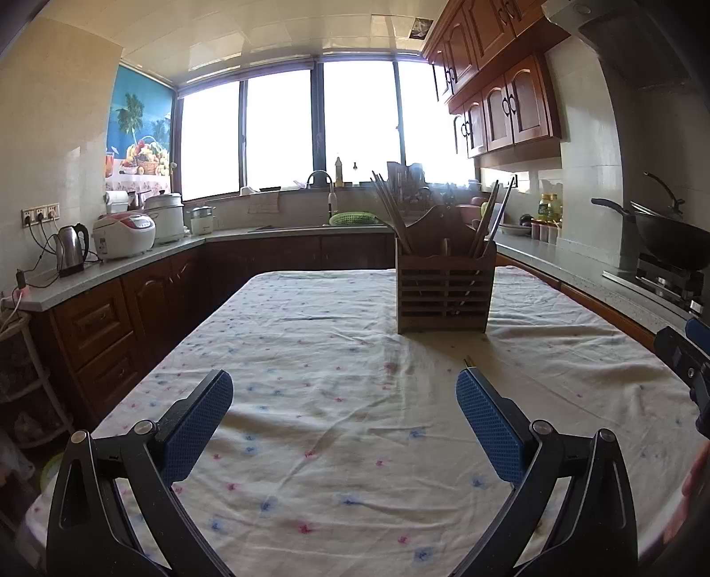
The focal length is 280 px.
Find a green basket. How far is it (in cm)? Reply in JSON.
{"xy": [344, 219], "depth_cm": 153.0}
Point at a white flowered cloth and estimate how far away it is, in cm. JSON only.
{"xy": [344, 459], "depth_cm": 18.6}
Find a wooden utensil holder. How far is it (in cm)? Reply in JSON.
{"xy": [442, 293], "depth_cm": 36.7}
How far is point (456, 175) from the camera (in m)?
1.938
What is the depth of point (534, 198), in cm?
124.5
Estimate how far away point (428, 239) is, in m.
0.400
